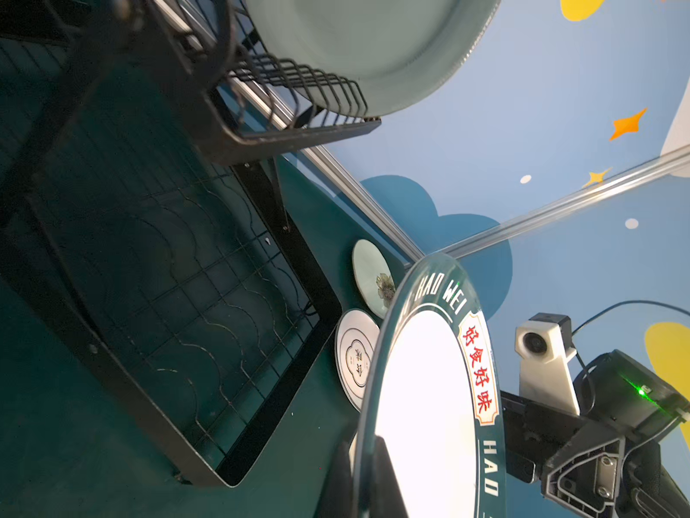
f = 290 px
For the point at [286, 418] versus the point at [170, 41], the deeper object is the point at [286, 418].
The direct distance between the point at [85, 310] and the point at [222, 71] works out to 19.1 centimeters.
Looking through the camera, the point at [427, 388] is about 16.0 centimeters away.
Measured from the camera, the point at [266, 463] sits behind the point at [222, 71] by 22.7 centimeters.
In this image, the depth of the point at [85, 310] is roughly 20.6 centimeters.
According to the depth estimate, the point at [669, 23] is 47.2 centimeters from the camera.
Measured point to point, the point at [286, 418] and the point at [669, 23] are 81.3 centimeters apart.
